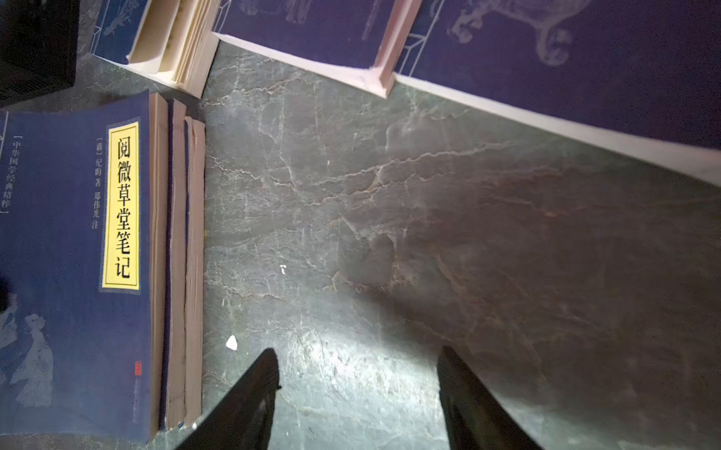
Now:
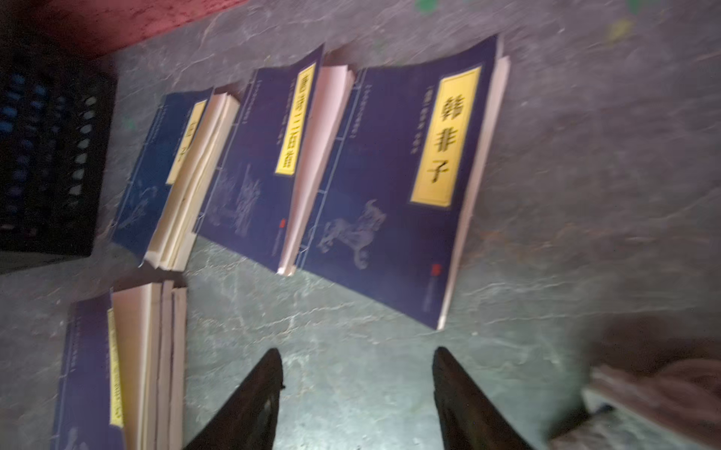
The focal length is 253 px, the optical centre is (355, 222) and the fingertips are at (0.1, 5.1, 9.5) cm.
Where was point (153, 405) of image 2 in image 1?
[161, 271]
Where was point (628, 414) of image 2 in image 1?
out of view
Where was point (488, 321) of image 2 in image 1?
out of view
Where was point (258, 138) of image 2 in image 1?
out of view
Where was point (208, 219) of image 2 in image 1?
[238, 6]
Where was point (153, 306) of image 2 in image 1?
[161, 130]
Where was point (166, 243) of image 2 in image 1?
[167, 40]
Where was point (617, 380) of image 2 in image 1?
out of view
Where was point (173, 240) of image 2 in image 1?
[181, 37]
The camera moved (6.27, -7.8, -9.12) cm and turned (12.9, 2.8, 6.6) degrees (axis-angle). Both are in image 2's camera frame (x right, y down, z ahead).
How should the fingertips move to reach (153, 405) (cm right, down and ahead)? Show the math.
Same point in image 1: (161, 271)
Lens distortion: small, but non-square pixels can throw off triangulation
Depth ≈ 22.2 cm
Right of the camera ≈ -17.8 cm
Down from the camera ≈ 15.0 cm
Offset = (right, down, depth) - fingertips = (-17.8, 15.0, 22.2) - (0.1, 5.1, 9.5) = (-17.9, 9.9, 12.7) cm
Between the fingers? no
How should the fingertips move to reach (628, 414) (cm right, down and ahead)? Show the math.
Same point in image 1: out of view, so can't triangulate
Depth ≈ 14.2 cm
Right of the camera ≈ 15.3 cm
Down from the camera ≈ 10.1 cm
Offset = (right, down, depth) - fingertips = (15.3, 10.1, 14.2) - (0.1, 5.1, 9.5) = (15.2, 5.0, 4.7) cm
Between the fingers? no
